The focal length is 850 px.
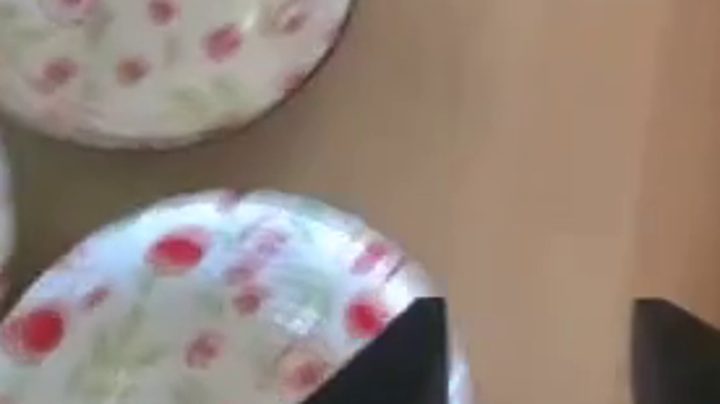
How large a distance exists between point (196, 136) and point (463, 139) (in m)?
0.092

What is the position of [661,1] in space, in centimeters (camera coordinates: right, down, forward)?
(12.1, -8.1, 33.0)

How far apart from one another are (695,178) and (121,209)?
20.6cm

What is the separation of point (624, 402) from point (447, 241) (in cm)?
8.4

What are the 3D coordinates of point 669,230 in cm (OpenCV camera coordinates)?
(11.5, 1.1, 30.5)

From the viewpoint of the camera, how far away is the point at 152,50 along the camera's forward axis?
0.297 meters

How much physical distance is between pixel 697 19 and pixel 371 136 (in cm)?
14.4

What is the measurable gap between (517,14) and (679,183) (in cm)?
8.9

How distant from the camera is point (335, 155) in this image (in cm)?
29.7

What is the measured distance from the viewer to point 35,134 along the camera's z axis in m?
0.286

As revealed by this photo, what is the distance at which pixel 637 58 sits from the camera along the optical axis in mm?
322

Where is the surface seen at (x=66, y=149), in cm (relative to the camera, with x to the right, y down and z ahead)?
(-9.4, -1.7, 28.7)

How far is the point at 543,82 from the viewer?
0.315 meters

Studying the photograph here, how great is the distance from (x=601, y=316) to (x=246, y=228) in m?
0.129

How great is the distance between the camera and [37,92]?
0.941ft

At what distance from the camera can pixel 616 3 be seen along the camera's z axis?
32.8cm

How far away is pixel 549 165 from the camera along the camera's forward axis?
30.6cm

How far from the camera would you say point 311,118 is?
299 millimetres
